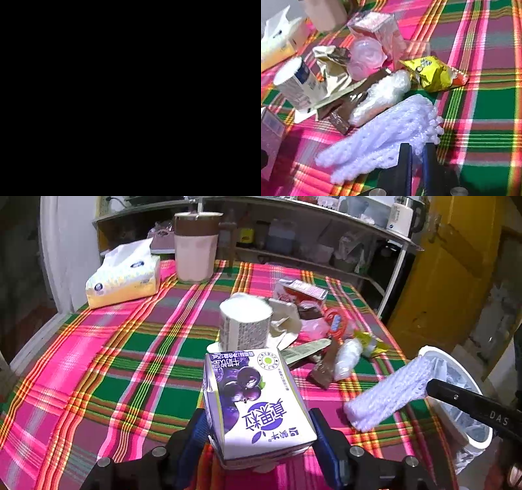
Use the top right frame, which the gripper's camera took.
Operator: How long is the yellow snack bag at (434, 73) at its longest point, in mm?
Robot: It's about 57mm long.
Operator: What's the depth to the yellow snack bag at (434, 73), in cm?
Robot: Looks like 19.4cm.
